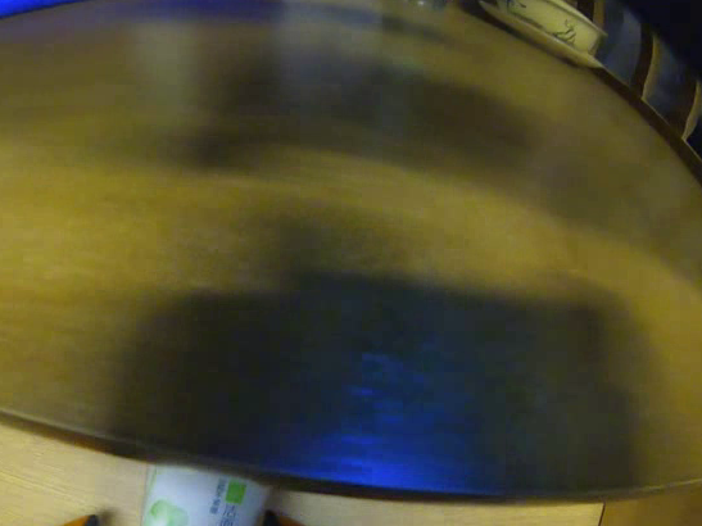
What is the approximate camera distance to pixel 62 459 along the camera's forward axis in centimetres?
11.7

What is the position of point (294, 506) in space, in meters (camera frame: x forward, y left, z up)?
(0.135, 0.015, -0.105)

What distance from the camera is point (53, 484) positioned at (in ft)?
0.36

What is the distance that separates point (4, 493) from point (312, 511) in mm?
130

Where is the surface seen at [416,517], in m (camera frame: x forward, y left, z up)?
(0.149, -0.039, -0.117)

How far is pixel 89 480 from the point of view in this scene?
117 mm

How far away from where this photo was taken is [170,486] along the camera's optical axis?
100 millimetres

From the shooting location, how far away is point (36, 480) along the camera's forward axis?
0.354ft

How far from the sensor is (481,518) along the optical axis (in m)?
0.16

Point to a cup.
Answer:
(549,14)

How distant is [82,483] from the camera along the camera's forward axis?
0.12 m

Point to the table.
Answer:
[191,237]

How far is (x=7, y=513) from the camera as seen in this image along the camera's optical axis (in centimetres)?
9.4
